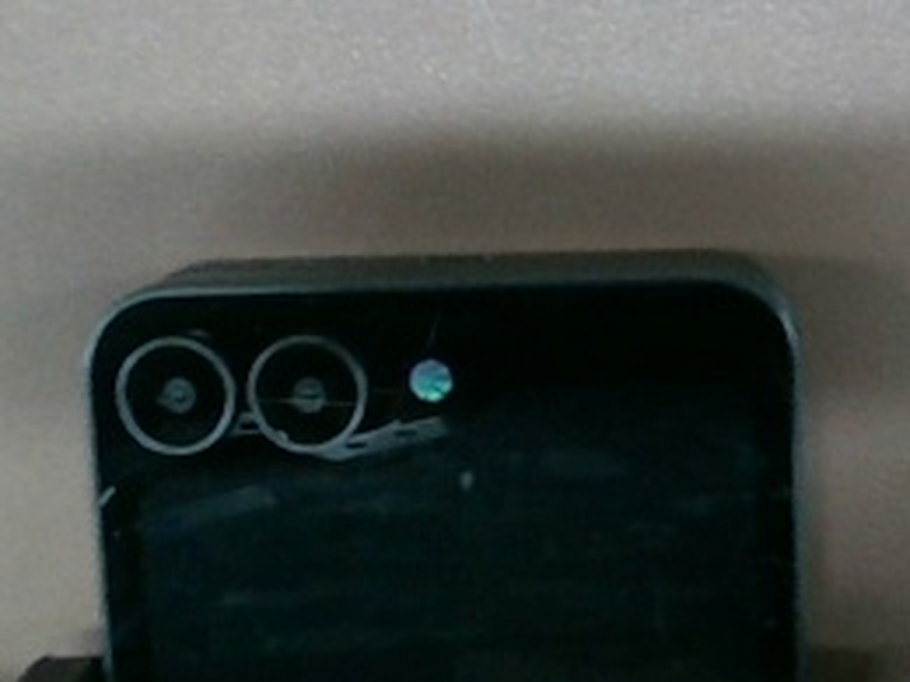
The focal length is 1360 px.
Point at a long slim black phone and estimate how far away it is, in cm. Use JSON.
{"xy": [453, 533], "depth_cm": 12.9}
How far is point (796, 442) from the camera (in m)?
0.127
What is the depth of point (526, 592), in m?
0.130
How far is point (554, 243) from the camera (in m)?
0.145
